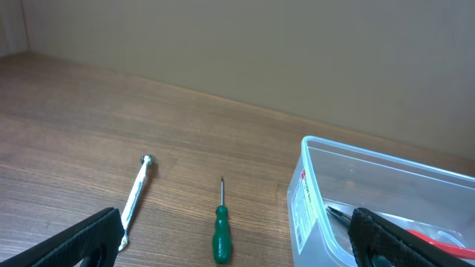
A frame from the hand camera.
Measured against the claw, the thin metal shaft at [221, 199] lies left.
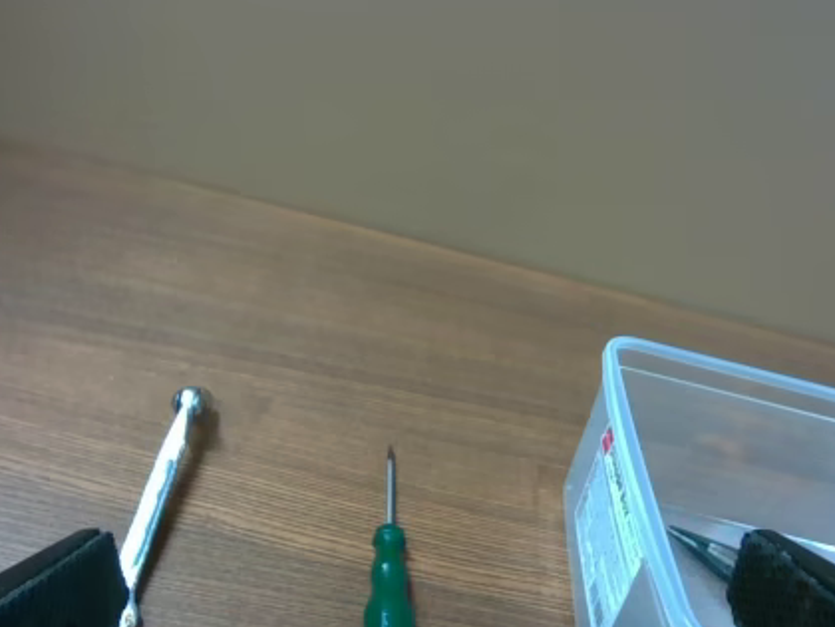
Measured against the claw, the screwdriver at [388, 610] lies left.
